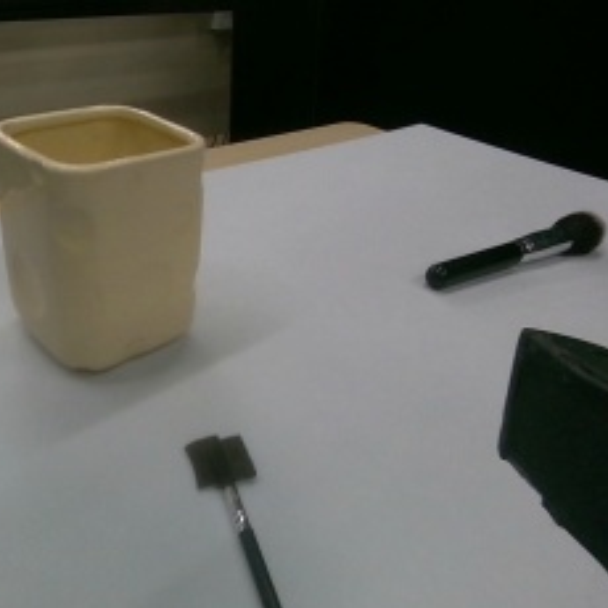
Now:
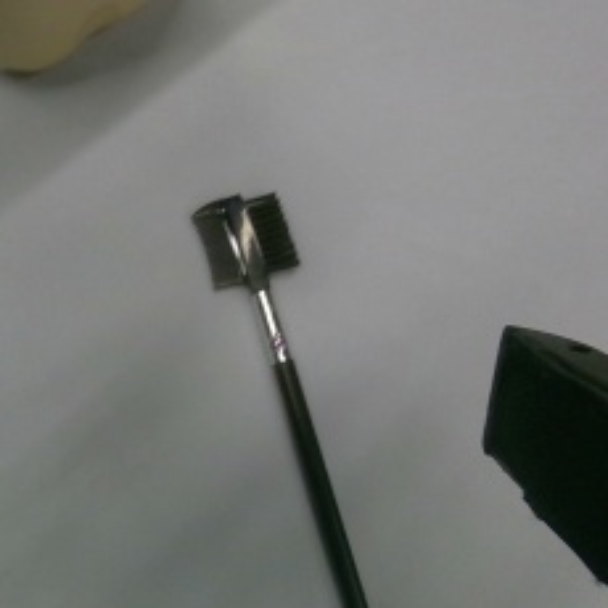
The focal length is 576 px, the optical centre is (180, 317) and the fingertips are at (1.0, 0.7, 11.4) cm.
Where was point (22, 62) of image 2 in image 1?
[89, 362]
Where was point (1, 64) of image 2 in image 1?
[76, 364]
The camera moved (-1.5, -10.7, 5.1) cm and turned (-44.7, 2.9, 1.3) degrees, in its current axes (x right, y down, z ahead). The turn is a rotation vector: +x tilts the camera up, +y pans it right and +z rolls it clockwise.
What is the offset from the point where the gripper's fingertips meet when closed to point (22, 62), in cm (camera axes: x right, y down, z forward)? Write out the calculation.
Match in image 1: (89, 362)
Lens distortion: small
Corrected for the turn = (89, 362) rotated by (44.7, -2.9, -1.3) degrees = (19, -169)
Disparity in y = -169 − 62 = -231 px
Pixels from centre = -169 − 317 = -486 px
Depth = (focal length × move down − pixels from centre × move ahead) / disparity = (576 × (-10.7) − (-486) × 5.1) / (-231) = (-6163.2 − (-2478.6)) / (-231) = -3684.6 / (-231) = 16.0 cm
Right of the camera = (x − centre x) × depth / focal length = (22 − 180) × 16.0 / 576 = -4.4 cm
Down from the camera = (y − centre y) × depth / focal length = (62 − 317) × 16.0 / 576 = -7.1 cm
Offset = (right, down, depth) − fingertips = (-4.4, -7.1, 16.0) − (1.0, 0.7, 11.4) = (-5.4, -7.8, 4.6) cm
Between the fingers? no
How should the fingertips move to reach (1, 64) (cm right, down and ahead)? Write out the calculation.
Match in image 1: (76, 364)
Lens distortion: small
Corrected for the turn = (76, 364) rotated by (44.7, -2.9, -1.3) degrees = (3, -166)
Disparity in y = -166 − 64 = -230 px
Pixels from centre = -166 − 317 = -483 px
Depth = (focal length × move down − pixels from centre × move ahead) / disparity = (576 × (-10.7) − (-483) × 5.1) / (-230) = (-6163.2 − (-2463.3)) / (-230) = -3699.9 / (-230) = 16.1 cm
Right of the camera = (x − centre x) × depth / focal length = (1 − 180) × 16.1 / 576 = -5.0 cm
Down from the camera = (y − centre y) × depth / focal length = (64 − 317) × 16.1 / 576 = -7.1 cm
Offset = (right, down, depth) − fingertips = (-5.0, -7.1, 16.1) − (1.0, 0.7, 11.4) = (-6.0, -7.8, 4.7) cm
Between the fingers? no
